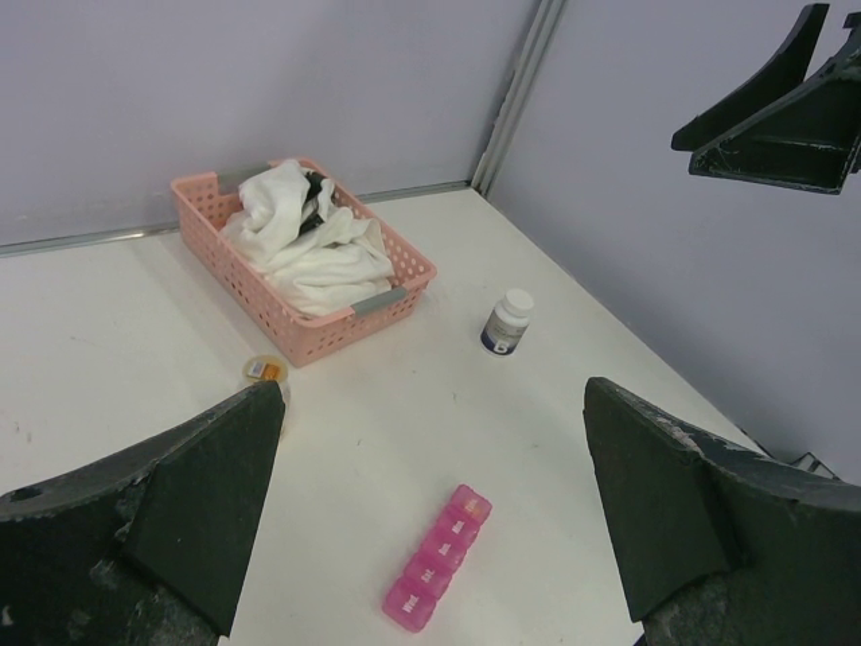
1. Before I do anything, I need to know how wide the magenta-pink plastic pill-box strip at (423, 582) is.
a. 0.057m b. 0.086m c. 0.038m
c
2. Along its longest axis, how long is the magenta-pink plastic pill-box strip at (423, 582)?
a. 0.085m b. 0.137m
b
